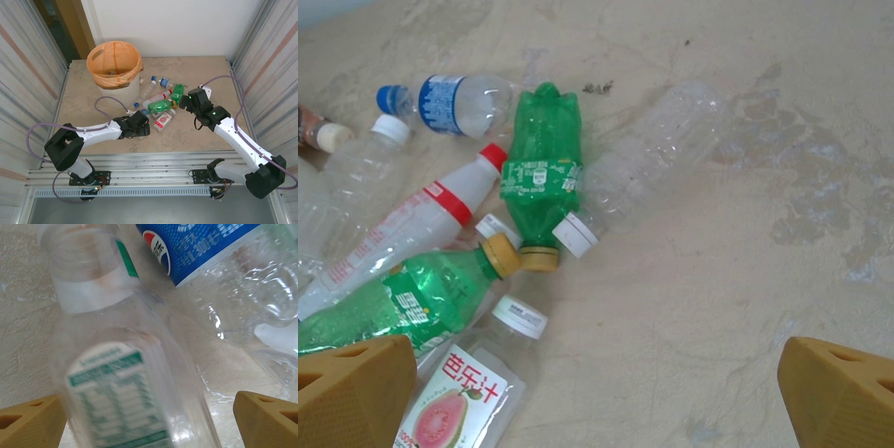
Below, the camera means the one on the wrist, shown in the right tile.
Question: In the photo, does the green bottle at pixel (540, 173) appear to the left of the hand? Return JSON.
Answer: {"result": true}

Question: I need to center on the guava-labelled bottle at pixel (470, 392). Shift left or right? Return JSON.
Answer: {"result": "left"}

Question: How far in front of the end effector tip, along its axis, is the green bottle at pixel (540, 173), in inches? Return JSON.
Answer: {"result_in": 9}

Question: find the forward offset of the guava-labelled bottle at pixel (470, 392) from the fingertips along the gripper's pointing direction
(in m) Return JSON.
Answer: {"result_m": 0.10}

